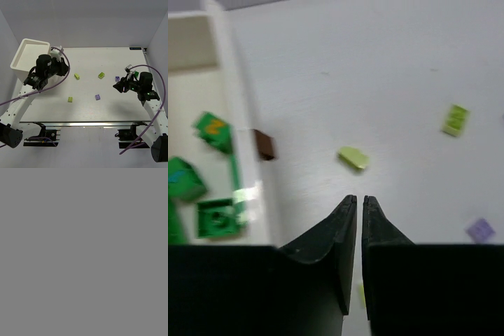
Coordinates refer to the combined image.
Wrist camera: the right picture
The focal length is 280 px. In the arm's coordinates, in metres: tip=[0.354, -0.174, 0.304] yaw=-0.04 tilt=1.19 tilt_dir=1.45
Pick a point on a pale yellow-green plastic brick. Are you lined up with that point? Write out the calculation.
Pale yellow-green plastic brick: pixel (353, 157)
Going straight down, the gripper lands at: (331, 236)
Offset right in the picture: about 0.025 m
Offset up in the picture: about 0.116 m
Picture right, in the arm's axes = (cos(yaw), sin(yaw)) = (cos(-0.04), sin(-0.04)) = (0.999, -0.040)
Picture up, in the arm's axes = (-sin(yaw), cos(yaw)) = (0.040, 0.999)
Move = offset right * picture right + offset up * picture up = 0.025 * (0.999, -0.040) + 0.116 * (0.040, 0.999) = (0.030, 0.115) m
Goal = tip + move = (0.354, -0.174) + (0.030, 0.115) = (0.384, -0.059) m
Length of the move = sqrt(0.030^2 + 0.115^2) = 0.119 m
Lined up (within 0.02 m)? 0.119 >= 0.02, so no
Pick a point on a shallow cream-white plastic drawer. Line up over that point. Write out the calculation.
Shallow cream-white plastic drawer: pixel (230, 84)
Going straight down, the gripper lands at: (331, 236)
Offset right in the picture: about -0.098 m
Offset up in the picture: about 0.103 m
Picture right, in the arm's axes = (cos(yaw), sin(yaw)) = (cos(-0.04), sin(-0.04)) = (0.999, -0.040)
Picture up, in the arm's axes = (-sin(yaw), cos(yaw)) = (0.040, 0.999)
Move = offset right * picture right + offset up * picture up = -0.098 * (0.999, -0.040) + 0.103 * (0.040, 0.999) = (-0.094, 0.107) m
Goal = tip + move = (0.354, -0.174) + (-0.094, 0.107) = (0.260, -0.067) m
Length of the move = sqrt((-0.094)^2 + 0.107^2) = 0.142 m
Lined up already (within 0.02 m)? 0.142 >= 0.02, so no
